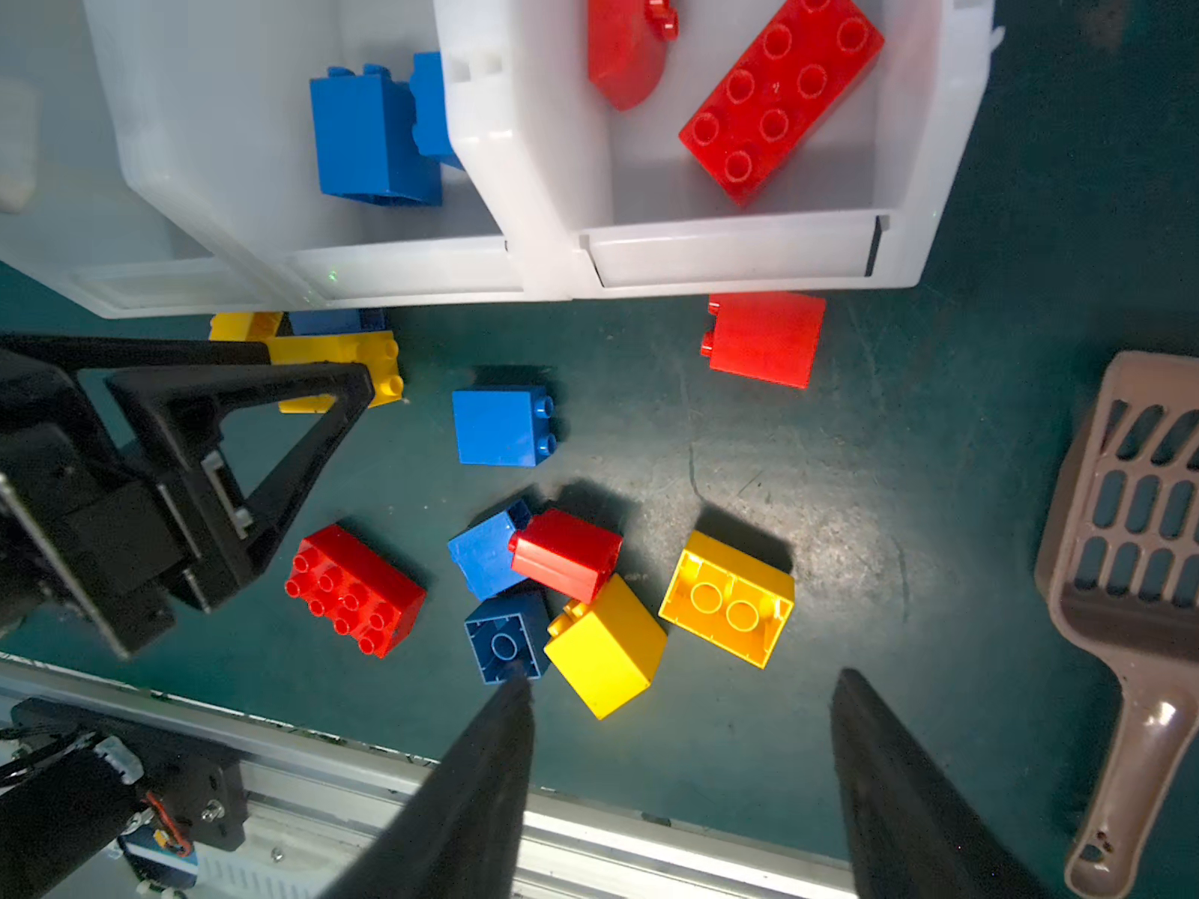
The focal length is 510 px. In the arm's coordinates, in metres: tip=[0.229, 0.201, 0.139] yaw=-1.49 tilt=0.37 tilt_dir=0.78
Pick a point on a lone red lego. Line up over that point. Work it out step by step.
Lone red lego: pixel (766, 338)
Going straight down, the gripper lands at: (736, 482)
Offset right in the image ≈ 0.011 m
Offset up in the image ≈ 0.058 m
Image right, in the arm's axes = (cos(yaw), sin(yaw)) = (cos(-1.49), sin(-1.49)) = (0.081, -0.997)
Image up, in the arm's axes = (-sin(yaw), cos(yaw)) = (0.997, 0.081)
Move = offset right × image right + offset up × image up = 0.011 × (0.081, -0.997) + 0.058 × (0.997, 0.081) = (0.059, -0.006) m
New position = tip + move = (0.229, 0.201) + (0.059, -0.006) = (0.288, 0.195) m
Length of the move = √(0.059² + (-0.006)²) = 0.059 m
Already lined up (within 0.02 m)? 0.059 ≥ 0.02, so no
